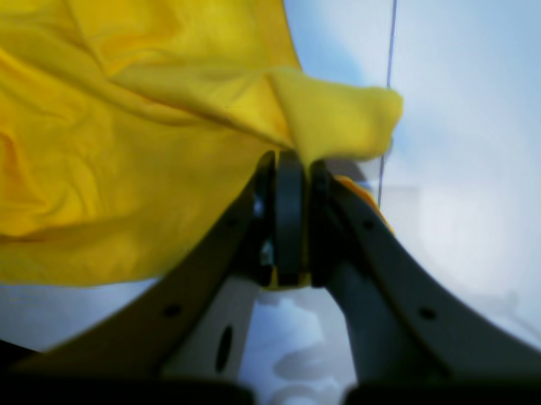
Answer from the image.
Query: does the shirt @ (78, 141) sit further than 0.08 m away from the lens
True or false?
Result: True
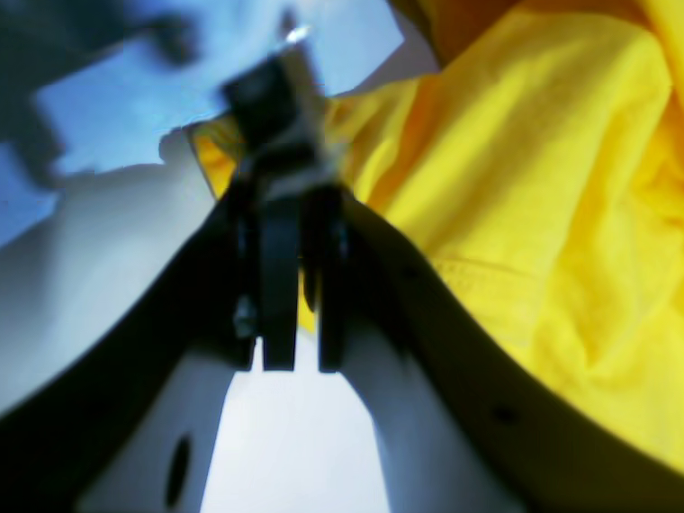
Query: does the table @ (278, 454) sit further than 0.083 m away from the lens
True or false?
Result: True
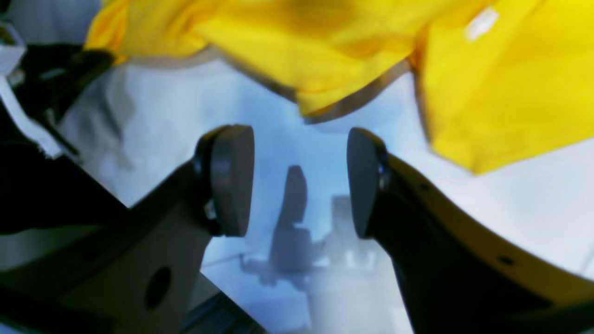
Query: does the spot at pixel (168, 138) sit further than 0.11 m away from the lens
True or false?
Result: True
